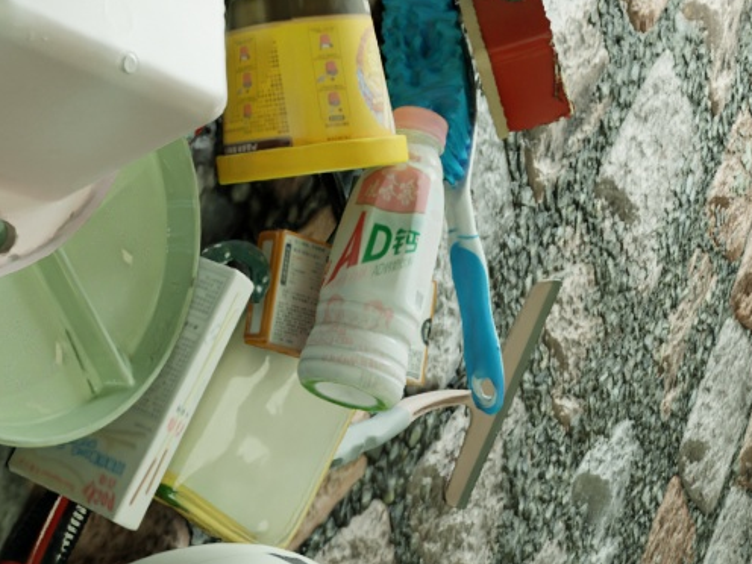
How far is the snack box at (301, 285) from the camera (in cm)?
93.4
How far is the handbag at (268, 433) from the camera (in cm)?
92.3
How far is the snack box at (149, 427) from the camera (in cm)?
81.4
